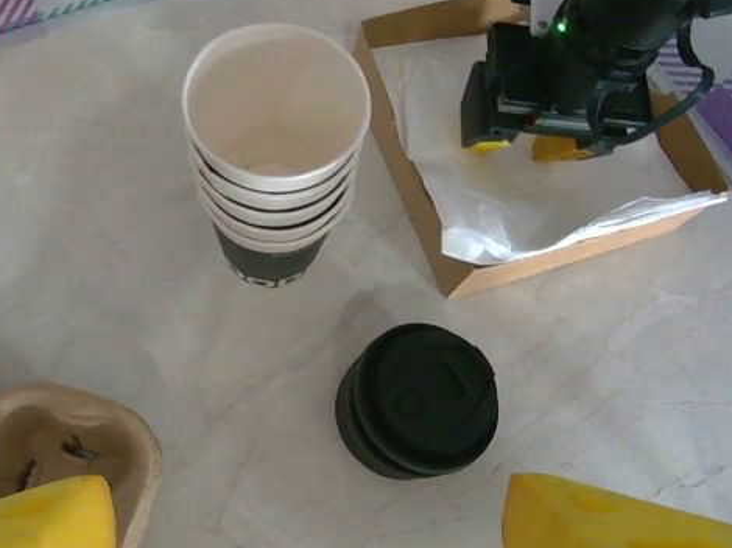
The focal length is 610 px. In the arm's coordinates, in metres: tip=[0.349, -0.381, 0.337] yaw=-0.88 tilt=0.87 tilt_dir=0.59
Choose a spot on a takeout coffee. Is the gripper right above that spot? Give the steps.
Takeout coffee: pixel (419, 400)
Where the gripper would land: (246, 534)
Offset right in the picture: about 0.093 m
Offset up in the picture: about 0.068 m
Picture right, in the arm's axes = (cos(yaw), sin(yaw)) = (cos(-0.88), sin(-0.88)) = (0.637, -0.771)
Picture up, in the arm's axes = (-sin(yaw), cos(yaw)) = (0.771, 0.637)
Move = offset right * picture right + offset up * picture up = 0.093 * (0.637, -0.771) + 0.068 * (0.771, 0.637) = (0.112, -0.028) m
Target = tip + move = (0.349, -0.381) + (0.112, -0.028) = (0.461, -0.409) m
Length of the move = sqrt(0.112^2 + (-0.028)^2) = 0.115 m
Lined up (within 0.02 m)? 0.115 >= 0.02, so no
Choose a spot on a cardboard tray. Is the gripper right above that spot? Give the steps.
Cardboard tray: pixel (399, 156)
Where the gripper would land: (246, 534)
Offset right in the picture: about 0.103 m
Offset up in the picture: about 0.257 m
Picture right, in the arm's axes = (cos(yaw), sin(yaw)) = (cos(-0.88), sin(-0.88)) = (0.637, -0.771)
Picture up, in the arm's axes = (-sin(yaw), cos(yaw)) = (0.771, 0.637)
Move = offset right * picture right + offset up * picture up = 0.103 * (0.637, -0.771) + 0.257 * (0.771, 0.637) = (0.264, 0.084) m
Target = tip + move = (0.349, -0.381) + (0.264, 0.084) = (0.613, -0.297) m
Length of the move = sqrt(0.264^2 + 0.084^2) = 0.277 m
Lined up (within 0.02 m)? 0.277 >= 0.02, so no
